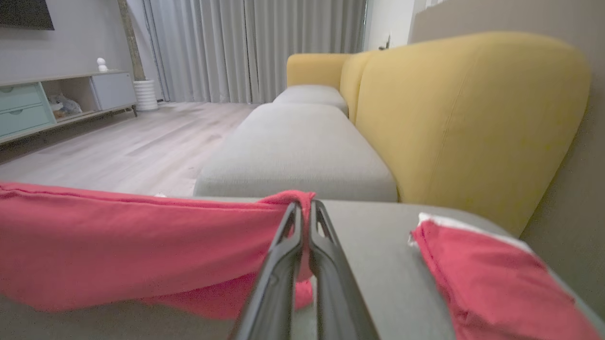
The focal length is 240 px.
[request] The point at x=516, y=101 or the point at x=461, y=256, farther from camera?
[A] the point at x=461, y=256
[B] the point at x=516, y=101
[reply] B
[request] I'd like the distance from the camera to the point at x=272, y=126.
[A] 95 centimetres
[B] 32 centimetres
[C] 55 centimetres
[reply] A
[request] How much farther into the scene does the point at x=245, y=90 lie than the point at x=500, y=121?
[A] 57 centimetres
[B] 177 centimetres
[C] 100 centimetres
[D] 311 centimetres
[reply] D
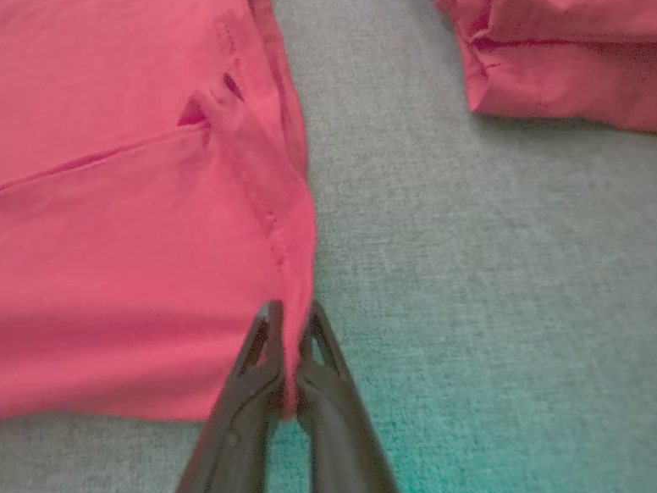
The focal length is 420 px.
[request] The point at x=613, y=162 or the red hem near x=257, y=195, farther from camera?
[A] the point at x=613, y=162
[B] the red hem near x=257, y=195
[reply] A
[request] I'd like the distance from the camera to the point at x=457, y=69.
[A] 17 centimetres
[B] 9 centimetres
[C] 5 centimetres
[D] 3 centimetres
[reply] A
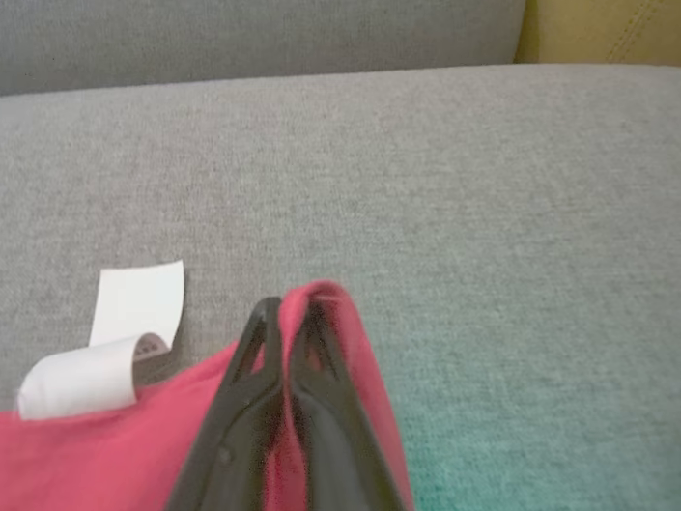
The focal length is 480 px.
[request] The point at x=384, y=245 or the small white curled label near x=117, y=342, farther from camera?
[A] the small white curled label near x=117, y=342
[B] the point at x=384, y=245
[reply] B
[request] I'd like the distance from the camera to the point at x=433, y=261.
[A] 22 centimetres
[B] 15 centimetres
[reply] B
